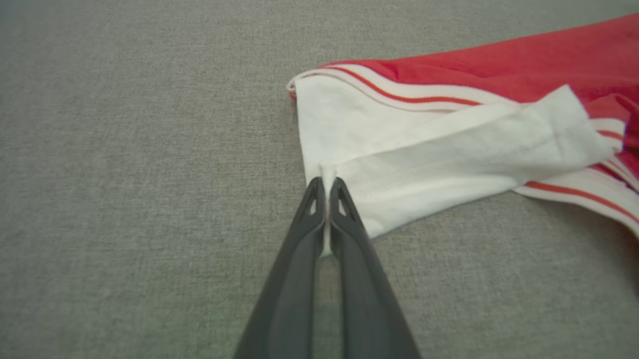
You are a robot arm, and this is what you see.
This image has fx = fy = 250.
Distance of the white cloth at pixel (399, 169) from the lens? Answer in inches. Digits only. 4.3
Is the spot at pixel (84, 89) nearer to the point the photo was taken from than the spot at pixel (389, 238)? No
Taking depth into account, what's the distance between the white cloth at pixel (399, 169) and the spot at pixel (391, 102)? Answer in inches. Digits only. 1.4
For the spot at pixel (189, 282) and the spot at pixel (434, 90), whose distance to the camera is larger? spot at pixel (434, 90)
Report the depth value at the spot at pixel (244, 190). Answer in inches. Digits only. 4.3
